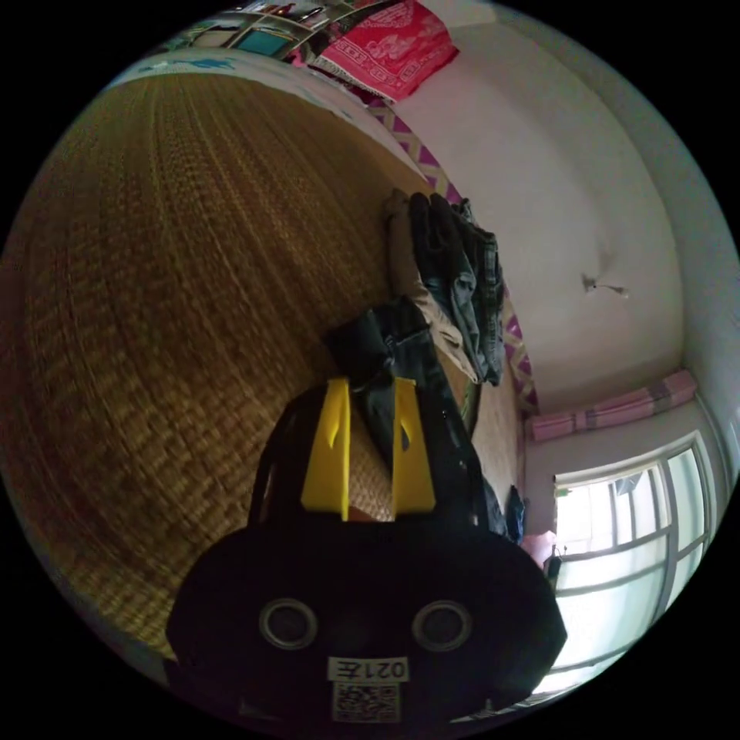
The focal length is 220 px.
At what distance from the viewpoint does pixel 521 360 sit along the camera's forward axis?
2107mm

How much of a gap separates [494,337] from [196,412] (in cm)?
52.4

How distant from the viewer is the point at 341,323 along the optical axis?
0.247 meters

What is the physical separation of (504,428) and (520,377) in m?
1.548

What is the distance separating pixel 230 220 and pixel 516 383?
2.823 m

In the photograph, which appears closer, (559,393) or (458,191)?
(458,191)

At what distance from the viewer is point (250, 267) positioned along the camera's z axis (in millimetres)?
172

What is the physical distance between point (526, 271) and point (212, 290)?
2349mm

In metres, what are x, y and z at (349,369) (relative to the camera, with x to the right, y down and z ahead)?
(-0.023, -0.008, 0.222)

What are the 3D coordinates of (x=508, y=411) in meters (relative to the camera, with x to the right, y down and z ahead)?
(0.930, 0.233, 1.314)

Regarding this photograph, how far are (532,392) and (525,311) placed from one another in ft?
3.332

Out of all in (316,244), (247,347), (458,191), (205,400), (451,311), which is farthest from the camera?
(458,191)

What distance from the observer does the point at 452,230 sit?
1.111ft

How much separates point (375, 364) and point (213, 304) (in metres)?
0.159

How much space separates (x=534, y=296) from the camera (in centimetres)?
169.9

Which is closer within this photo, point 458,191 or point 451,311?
point 451,311

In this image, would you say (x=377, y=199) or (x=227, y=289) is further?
(x=377, y=199)

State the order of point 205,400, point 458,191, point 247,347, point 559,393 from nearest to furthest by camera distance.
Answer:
1. point 205,400
2. point 247,347
3. point 458,191
4. point 559,393

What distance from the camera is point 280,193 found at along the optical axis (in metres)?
0.213

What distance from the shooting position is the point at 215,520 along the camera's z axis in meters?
0.108

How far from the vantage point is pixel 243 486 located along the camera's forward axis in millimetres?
132

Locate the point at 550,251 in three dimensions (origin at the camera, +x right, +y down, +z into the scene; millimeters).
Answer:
(1631, -1143, 1390)

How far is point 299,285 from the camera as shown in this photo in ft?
0.697
